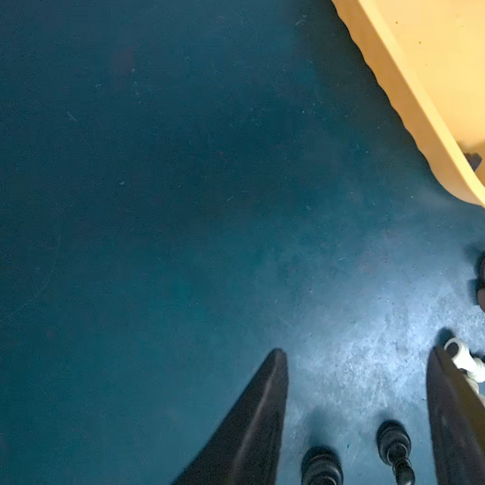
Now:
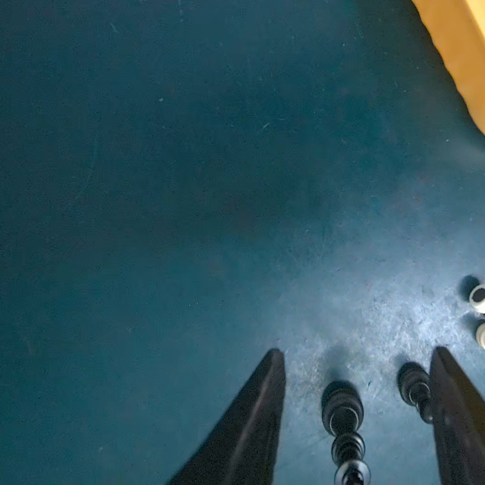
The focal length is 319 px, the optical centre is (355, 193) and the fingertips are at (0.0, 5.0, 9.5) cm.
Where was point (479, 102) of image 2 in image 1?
[436, 165]
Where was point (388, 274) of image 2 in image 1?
[361, 335]
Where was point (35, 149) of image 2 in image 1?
out of view
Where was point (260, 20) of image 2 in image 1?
[218, 94]
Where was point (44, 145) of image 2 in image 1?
[5, 240]
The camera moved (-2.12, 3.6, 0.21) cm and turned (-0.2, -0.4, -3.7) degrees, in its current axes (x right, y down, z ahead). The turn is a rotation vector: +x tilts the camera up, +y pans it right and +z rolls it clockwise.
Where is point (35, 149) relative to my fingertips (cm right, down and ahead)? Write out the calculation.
Same point in image 1: out of view, so can't triangulate
Depth by eye ~ 17.5 cm
Right of the camera ~ -17.7 cm
Down from the camera ~ -2.3 cm
From the fingertips = (right, down, depth) - fingertips = (-17.7, -2.3, 17.5) - (0.0, 5.0, 9.5) = (-17.7, -7.3, 8.0) cm
Between the fingers? no
